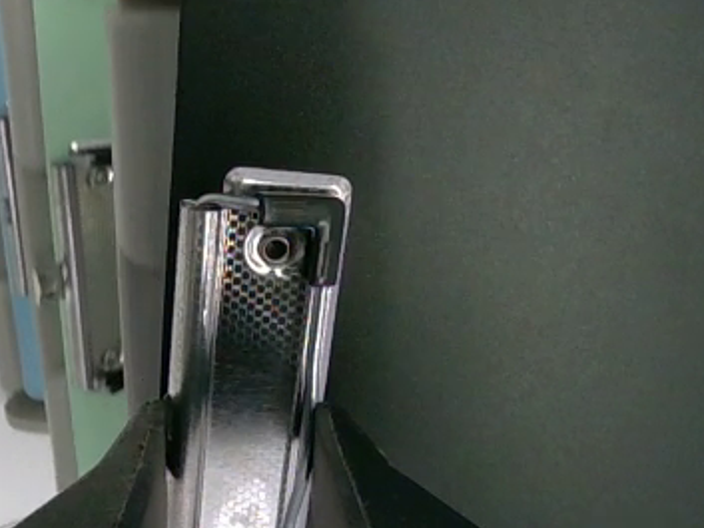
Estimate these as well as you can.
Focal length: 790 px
Give me the range from the camera to point [425, 339].
=> approx. 6.4 inches
From the camera, how far is point [264, 525]?
=> approx. 5.6 inches
Compute the depth of point [290, 303] in camera coordinates.
=> approx. 5.3 inches
What's the z-distance of point [234, 98] from the camera?
=> approx. 5.3 inches
What's the z-distance of point [52, 126] from the camera?
=> approx. 10.2 inches
Please compute the straight-line distance between point [234, 98] and point [264, 525].
=> approx. 3.0 inches
From this vantage point, how far off is point [112, 467]?
=> approx. 3.9 inches
What distance is there between point [52, 126] and point [226, 108]?
=> approx. 5.9 inches
